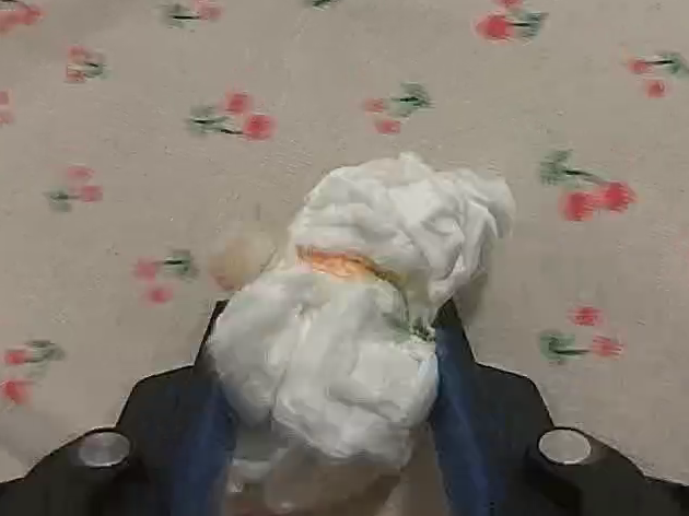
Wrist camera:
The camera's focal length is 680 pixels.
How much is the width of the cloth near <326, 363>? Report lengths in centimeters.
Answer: A grasp on the cloth near <326, 363> requires a jaw opening of about 3.2 cm.
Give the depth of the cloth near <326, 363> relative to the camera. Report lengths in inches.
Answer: Along the camera's viewing axis, the cloth near <326, 363> is 3.8 in out.
